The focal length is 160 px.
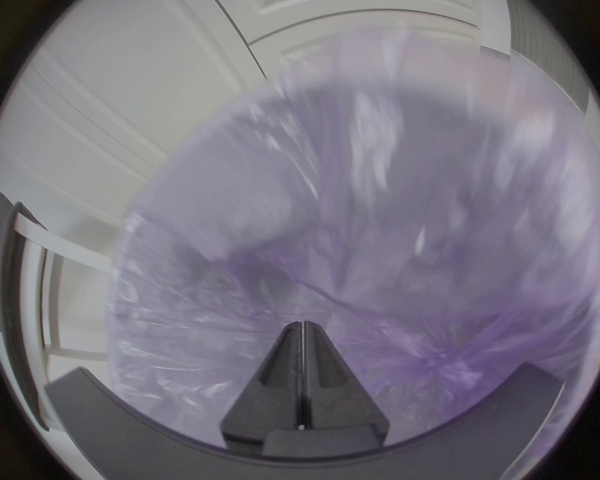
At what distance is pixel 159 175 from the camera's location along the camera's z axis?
37.7cm

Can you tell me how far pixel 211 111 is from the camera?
304mm

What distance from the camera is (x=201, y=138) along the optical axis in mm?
351

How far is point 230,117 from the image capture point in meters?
0.329

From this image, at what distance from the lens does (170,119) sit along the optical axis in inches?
10.75

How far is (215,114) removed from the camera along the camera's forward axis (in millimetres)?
314

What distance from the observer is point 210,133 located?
34.5 cm
